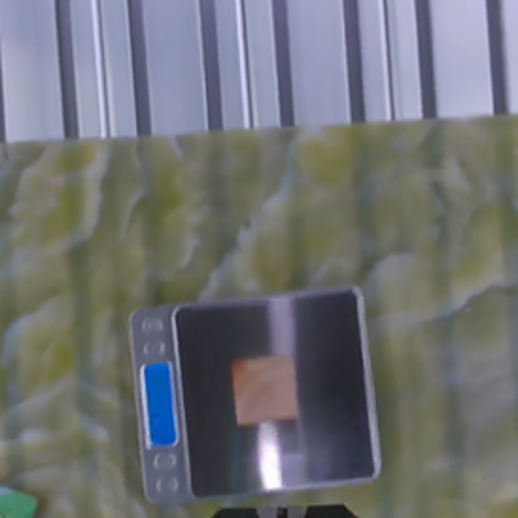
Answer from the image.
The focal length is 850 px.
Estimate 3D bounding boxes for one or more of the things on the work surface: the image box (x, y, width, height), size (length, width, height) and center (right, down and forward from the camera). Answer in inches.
1. digital kitchen scale: [130, 287, 250, 216]; [5.0, 4.2, 1.7]; [-0.1, 2.9, 17.7] in

